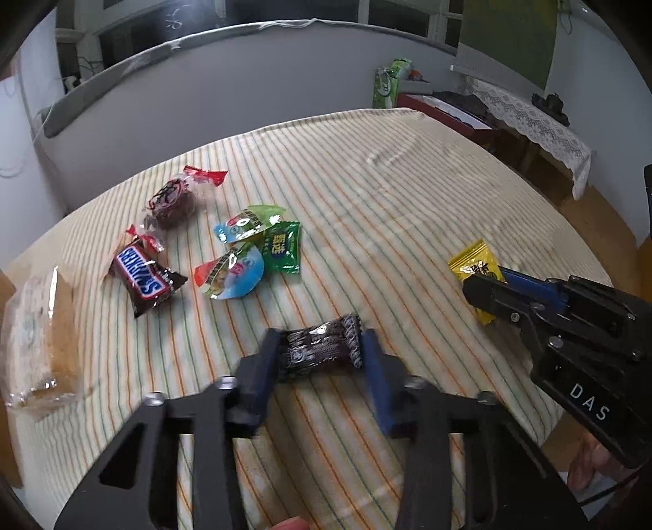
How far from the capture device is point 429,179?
0.699 ft

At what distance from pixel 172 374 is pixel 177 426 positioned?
2.22 inches

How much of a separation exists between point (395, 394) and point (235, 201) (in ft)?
0.590

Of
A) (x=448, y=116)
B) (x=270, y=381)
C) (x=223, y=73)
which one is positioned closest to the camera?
(x=270, y=381)

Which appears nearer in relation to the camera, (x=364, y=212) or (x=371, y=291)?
(x=371, y=291)

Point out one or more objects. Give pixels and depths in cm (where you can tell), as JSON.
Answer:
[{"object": "dark red-tied candy", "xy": [173, 200], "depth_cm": 15.8}, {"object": "green sachet", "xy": [283, 247], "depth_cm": 15.3}, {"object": "wrapped cake slice", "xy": [36, 330]}, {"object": "black wrapped candy", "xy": [322, 346], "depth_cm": 11.0}]

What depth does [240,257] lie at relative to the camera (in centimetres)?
13.6

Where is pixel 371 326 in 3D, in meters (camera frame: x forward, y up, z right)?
(0.127, -0.029, 0.026)

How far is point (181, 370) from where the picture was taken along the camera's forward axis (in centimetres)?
10.9

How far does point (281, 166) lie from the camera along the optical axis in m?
0.222

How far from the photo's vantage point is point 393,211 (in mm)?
182

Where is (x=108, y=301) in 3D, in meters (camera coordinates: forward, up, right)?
(0.132, -0.022, -0.154)

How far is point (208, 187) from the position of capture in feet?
0.618

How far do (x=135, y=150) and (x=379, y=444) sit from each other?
2.581ft

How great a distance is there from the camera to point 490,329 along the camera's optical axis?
0.122 m

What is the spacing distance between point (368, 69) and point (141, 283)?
0.900 metres

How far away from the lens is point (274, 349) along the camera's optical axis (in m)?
0.098

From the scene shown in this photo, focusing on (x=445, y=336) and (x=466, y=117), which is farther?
(x=466, y=117)
